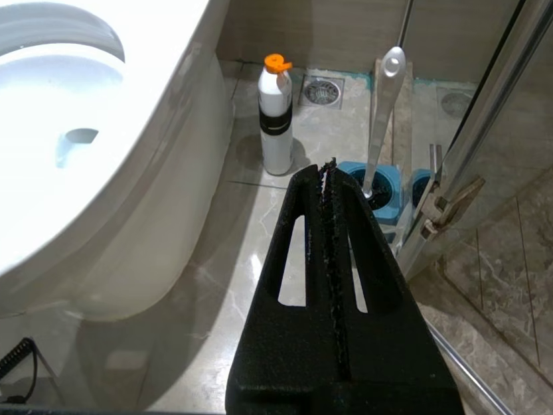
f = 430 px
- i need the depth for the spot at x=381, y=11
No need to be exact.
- approx. 0.89 m
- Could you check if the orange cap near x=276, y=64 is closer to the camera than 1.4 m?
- yes
